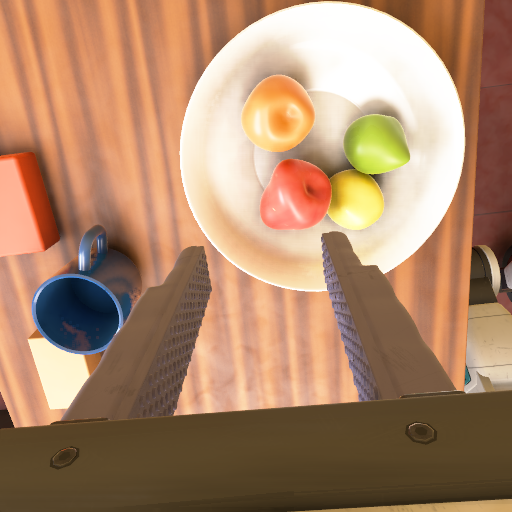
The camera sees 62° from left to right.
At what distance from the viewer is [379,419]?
0.234ft

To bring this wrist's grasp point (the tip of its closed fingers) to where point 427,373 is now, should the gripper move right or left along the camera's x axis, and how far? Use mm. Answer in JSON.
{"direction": "right", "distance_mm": 34}

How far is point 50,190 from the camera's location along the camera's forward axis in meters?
0.466

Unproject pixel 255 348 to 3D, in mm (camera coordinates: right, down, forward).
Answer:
(-1, 115, 534)

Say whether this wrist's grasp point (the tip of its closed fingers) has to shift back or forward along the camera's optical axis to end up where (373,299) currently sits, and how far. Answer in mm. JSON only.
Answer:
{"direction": "back", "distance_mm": 75}

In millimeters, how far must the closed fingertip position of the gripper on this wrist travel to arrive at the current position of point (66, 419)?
125

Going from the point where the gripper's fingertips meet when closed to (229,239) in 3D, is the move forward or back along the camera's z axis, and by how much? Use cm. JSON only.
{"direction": "forward", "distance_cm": 23.0}

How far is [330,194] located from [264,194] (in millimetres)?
64

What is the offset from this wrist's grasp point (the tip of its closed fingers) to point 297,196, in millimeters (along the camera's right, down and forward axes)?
(33, -57, 180)

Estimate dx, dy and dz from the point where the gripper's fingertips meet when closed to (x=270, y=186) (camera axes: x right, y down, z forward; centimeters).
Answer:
(0.9, -6.8, 19.6)

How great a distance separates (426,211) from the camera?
16.69 inches

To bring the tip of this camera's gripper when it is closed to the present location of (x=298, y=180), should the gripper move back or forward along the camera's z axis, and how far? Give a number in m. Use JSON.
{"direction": "forward", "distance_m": 0.180}

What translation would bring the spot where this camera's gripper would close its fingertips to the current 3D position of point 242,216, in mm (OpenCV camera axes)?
(-19, -45, 247)

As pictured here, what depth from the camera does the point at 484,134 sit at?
3.972 ft

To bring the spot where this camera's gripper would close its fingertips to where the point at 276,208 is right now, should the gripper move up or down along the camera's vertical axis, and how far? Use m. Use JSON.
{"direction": "up", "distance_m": 0.048}

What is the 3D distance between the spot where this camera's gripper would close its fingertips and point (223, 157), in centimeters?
25.2

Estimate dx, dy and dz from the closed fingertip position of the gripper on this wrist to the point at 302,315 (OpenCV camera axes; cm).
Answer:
(5.2, 6.9, 30.9)

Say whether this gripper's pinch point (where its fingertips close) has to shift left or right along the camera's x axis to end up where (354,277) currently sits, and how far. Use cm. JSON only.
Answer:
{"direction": "right", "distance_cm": 3.0}

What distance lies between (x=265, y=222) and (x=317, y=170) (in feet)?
0.235

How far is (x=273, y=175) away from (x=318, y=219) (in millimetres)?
59
